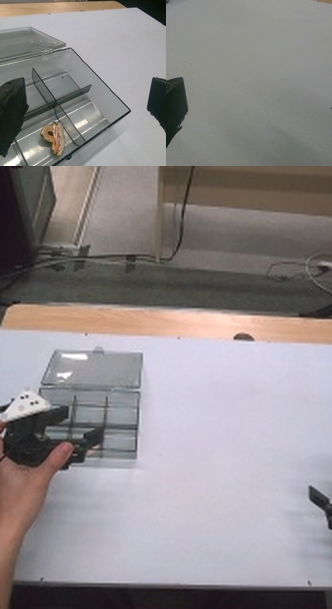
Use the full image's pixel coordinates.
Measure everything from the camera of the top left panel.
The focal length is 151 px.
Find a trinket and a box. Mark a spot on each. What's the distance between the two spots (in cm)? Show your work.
Trinket: pixel (53, 136), depth ≈ 16.8 cm
Box: pixel (105, 100), depth ≈ 20.0 cm
Difference in the image plane ≈ 7.5 cm
Depth difference = 20.0 − 16.8 = 3.2 cm
Straight-line distance = √(difference in the image plane² + depth difference²) = √(7.5² + 3.2²) = 8.2 cm
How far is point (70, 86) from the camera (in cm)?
23.4
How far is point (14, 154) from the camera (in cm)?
15.3
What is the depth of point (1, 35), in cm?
27.0
